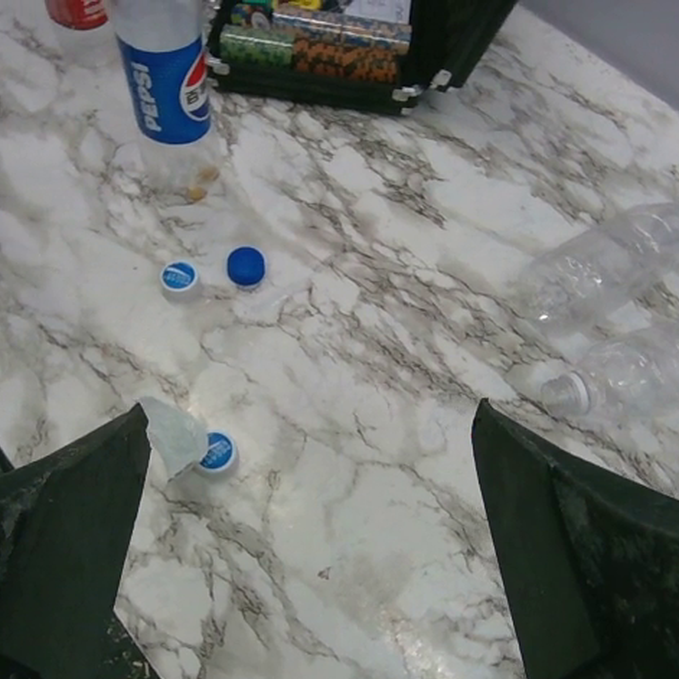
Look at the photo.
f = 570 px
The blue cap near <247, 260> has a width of 2.9 cm.
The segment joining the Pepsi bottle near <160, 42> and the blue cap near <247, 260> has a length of 15.9 cm.
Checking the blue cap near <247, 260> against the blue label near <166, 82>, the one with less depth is the blue label.
